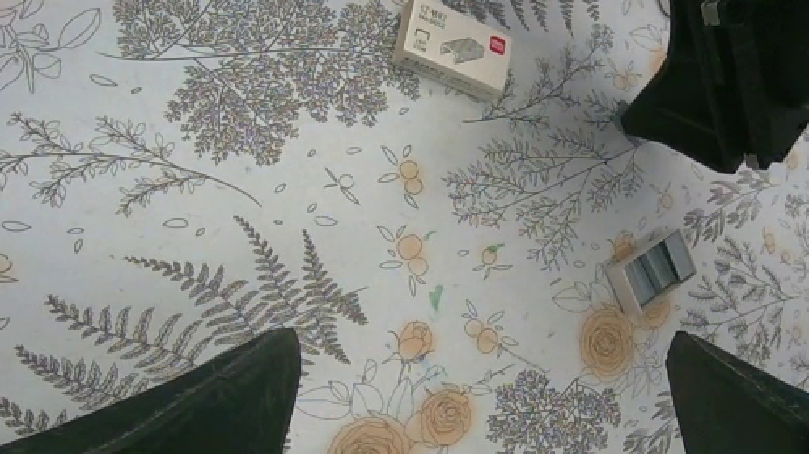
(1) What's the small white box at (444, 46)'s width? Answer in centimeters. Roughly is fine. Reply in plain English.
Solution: The width across the small white box at (444, 46) works out to 3 centimeters.
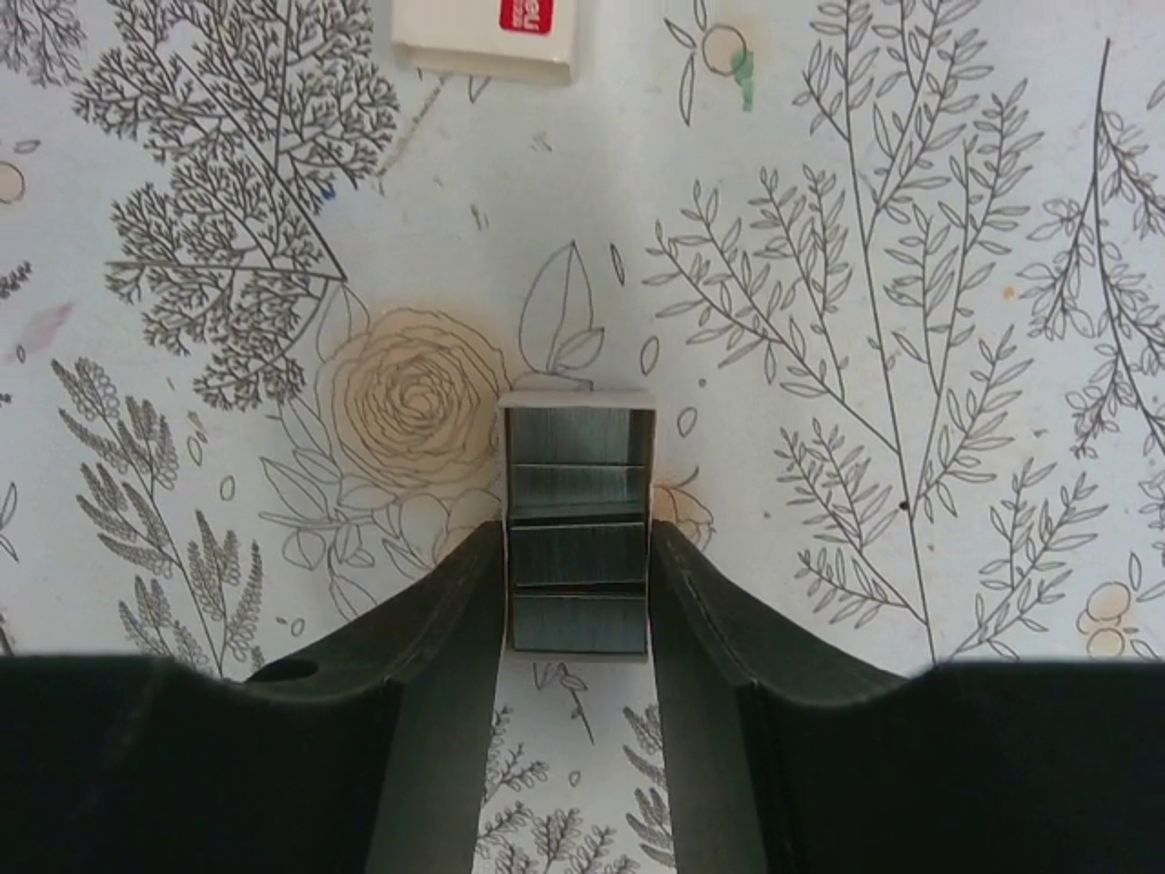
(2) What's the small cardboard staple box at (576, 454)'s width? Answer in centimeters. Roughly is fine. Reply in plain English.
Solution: The width across the small cardboard staple box at (576, 454) works out to 3 centimeters.
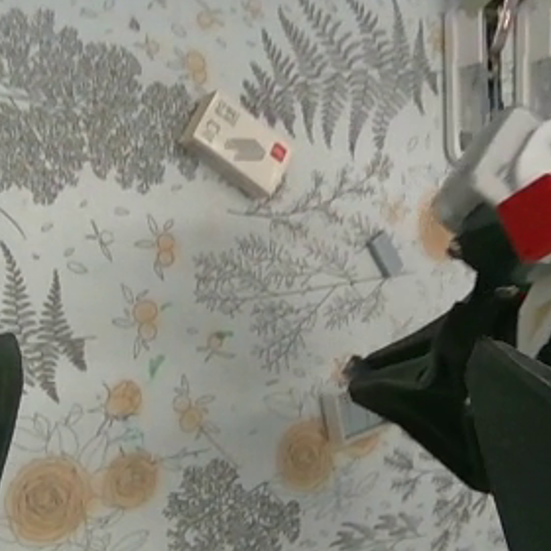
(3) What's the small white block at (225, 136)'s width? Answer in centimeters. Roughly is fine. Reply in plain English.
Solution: The width across the small white block at (225, 136) works out to 3 centimeters.
